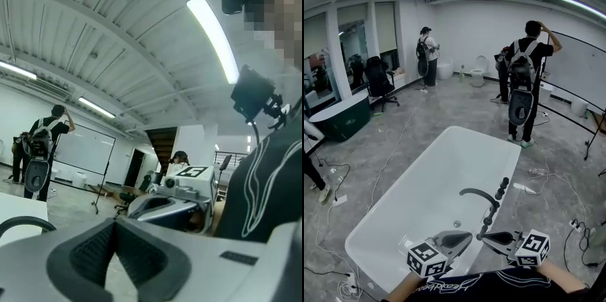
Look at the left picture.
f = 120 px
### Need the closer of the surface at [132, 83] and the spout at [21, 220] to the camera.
spout at [21, 220]

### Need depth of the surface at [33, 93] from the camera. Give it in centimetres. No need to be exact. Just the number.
219

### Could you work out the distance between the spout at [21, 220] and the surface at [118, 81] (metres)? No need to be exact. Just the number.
2.82

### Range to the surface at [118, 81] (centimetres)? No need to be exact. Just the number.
237

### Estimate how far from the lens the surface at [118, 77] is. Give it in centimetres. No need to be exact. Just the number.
225

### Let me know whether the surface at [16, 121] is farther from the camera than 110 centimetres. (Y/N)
Y

